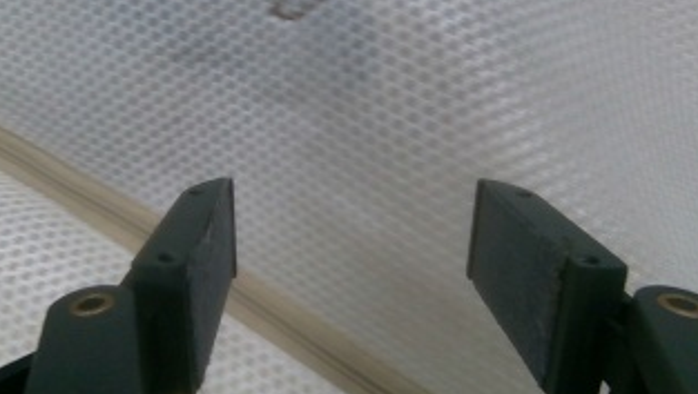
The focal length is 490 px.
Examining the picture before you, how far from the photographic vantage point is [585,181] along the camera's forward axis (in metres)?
0.189

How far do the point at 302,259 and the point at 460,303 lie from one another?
60 millimetres

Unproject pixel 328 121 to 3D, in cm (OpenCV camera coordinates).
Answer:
(-0.8, -3.0, 18.9)

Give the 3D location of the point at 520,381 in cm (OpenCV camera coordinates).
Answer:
(5.7, 6.2, 17.0)

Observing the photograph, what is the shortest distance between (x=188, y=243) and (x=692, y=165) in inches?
7.86

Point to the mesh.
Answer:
[507, 56]

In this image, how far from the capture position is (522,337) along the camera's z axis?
0.088 metres

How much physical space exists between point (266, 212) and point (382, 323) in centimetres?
6.1

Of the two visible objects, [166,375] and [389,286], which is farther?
[389,286]

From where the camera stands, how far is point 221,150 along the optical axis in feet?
0.637

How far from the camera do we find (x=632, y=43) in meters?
0.198

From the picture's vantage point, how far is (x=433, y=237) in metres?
0.181

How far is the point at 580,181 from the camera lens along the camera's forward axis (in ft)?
0.617

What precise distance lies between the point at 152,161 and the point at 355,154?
0.083 m

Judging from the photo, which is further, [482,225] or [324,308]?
[324,308]

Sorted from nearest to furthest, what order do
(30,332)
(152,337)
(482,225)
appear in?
(152,337) < (482,225) < (30,332)

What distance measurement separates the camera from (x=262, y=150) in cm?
19.3

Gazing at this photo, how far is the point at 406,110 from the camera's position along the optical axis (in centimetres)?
18.3
